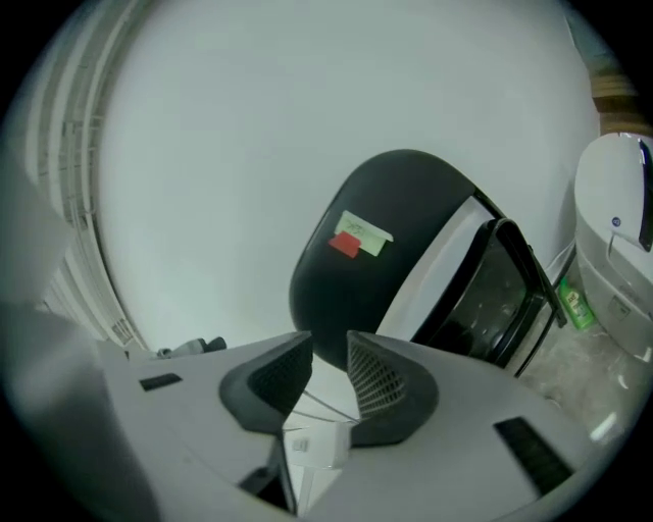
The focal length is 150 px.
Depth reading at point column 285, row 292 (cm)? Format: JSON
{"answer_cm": 40.9}
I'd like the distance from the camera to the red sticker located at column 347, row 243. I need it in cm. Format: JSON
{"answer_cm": 25.7}
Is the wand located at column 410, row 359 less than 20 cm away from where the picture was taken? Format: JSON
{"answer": null}
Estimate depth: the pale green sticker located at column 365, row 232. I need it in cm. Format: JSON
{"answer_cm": 25.2}
